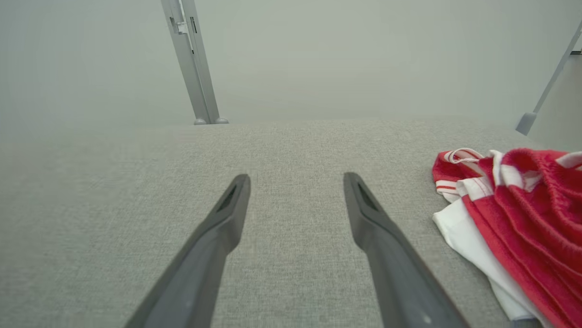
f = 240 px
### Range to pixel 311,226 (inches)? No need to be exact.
8 in

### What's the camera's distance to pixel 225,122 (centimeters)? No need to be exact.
71 cm

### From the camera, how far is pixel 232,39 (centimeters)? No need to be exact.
58 cm

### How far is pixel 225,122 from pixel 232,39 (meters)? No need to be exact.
0.24 m

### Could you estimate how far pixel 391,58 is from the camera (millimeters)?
611 mm

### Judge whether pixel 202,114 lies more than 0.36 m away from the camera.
Yes

